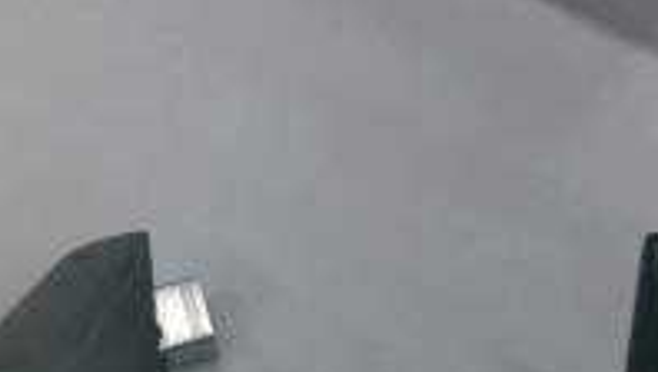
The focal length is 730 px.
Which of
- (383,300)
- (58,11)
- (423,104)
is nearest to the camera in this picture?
(383,300)

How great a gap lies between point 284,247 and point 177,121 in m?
0.04

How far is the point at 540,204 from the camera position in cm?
14.3

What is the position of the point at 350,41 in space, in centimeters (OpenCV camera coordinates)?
(0.5, -3.4, 17.3)

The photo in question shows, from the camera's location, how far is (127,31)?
0.18m

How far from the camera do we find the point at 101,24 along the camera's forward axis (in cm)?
17.7

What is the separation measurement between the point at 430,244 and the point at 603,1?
8.6 centimetres

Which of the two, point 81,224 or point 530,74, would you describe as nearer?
point 81,224

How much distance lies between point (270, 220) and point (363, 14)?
6.4 cm

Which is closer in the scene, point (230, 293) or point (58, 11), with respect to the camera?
point (230, 293)

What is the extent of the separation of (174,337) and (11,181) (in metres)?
0.06

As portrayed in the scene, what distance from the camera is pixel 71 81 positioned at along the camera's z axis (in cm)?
16.6

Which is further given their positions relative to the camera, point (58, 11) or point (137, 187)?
point (58, 11)

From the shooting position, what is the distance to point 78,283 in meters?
0.08

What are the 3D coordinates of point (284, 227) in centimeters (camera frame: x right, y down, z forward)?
(-0.9, 0.8, 14.1)

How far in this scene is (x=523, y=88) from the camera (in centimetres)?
16.3

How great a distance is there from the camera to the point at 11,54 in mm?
172

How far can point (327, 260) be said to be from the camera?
0.14 meters

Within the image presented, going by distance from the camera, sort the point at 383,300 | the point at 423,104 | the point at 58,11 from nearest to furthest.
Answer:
the point at 383,300 < the point at 423,104 < the point at 58,11

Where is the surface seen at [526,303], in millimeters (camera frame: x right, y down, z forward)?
(36, 21, 130)

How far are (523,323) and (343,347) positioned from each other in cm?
3.2

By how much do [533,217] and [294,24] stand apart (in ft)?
0.24

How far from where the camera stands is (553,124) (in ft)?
0.51
